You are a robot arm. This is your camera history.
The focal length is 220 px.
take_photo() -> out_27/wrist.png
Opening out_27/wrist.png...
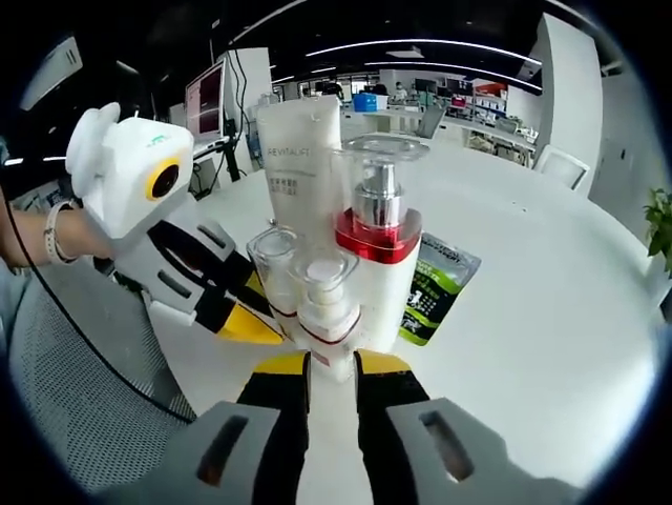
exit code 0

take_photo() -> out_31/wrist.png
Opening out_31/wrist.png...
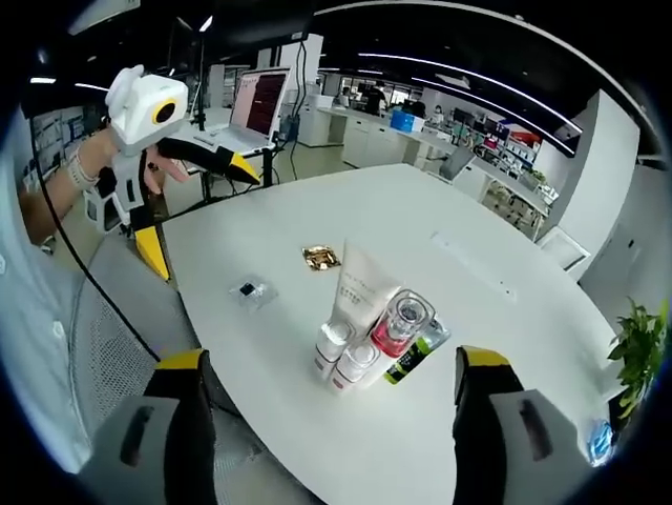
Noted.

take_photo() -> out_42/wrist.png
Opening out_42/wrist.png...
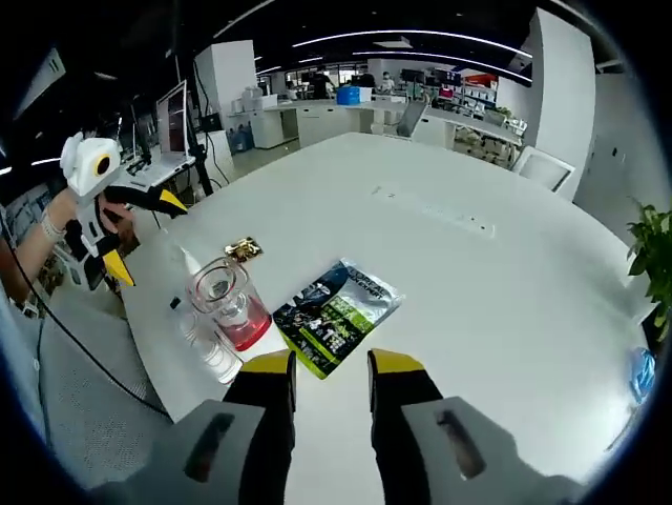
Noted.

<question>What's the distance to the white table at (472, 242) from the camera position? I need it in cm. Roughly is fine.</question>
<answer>Close to 36 cm.</answer>
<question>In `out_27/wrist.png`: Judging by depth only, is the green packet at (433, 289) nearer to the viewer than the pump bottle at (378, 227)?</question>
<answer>Nope.</answer>
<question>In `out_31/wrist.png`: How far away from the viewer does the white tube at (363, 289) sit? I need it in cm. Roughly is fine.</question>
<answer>About 19 cm.</answer>
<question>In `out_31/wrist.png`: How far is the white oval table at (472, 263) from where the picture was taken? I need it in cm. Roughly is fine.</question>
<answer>Close to 51 cm.</answer>
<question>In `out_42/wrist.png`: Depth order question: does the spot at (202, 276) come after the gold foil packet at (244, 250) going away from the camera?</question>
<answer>Nope.</answer>
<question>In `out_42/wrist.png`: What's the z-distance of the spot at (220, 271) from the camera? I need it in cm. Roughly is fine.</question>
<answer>It's 12 cm away.</answer>
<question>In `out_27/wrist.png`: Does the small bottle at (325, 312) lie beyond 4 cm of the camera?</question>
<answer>Yep.</answer>
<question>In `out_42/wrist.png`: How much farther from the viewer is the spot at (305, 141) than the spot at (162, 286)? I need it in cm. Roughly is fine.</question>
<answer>About 259 cm.</answer>
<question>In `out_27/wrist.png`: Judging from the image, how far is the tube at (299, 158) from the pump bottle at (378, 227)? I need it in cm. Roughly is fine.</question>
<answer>My estimate is 5 cm.</answer>
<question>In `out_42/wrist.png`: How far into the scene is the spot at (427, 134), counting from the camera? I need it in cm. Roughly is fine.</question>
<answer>It's about 184 cm away.</answer>
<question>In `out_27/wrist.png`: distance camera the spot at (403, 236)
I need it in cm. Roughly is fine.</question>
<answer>It's roughly 9 cm from the lens.</answer>
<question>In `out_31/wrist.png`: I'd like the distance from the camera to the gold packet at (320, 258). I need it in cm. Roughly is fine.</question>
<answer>Looks like 44 cm.</answer>
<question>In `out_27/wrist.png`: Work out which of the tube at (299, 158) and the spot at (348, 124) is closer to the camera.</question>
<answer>It's the tube at (299, 158).</answer>
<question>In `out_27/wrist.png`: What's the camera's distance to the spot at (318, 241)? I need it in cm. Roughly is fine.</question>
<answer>12 cm.</answer>
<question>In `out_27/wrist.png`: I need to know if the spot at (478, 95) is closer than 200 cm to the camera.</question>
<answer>Nope.</answer>
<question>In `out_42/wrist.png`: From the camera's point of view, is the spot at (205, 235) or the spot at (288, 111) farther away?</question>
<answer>The spot at (288, 111) is further away.</answer>
